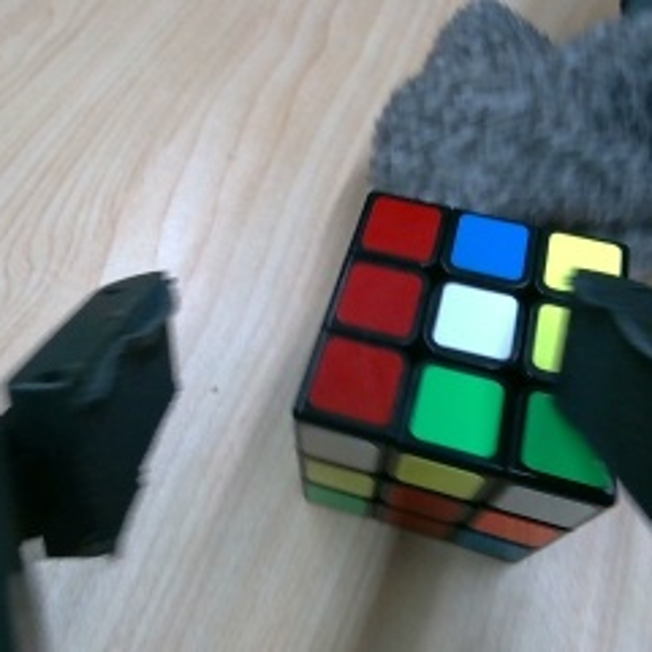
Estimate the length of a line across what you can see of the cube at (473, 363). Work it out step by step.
Real size ≈ 7.3 cm
Edge pixels: (436, 537), (505, 221)
Apparent size = √((505 − 436)² + (537 − 221)²) = 323 px
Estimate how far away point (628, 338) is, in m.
0.08
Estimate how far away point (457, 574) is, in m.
0.14
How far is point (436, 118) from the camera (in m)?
0.18
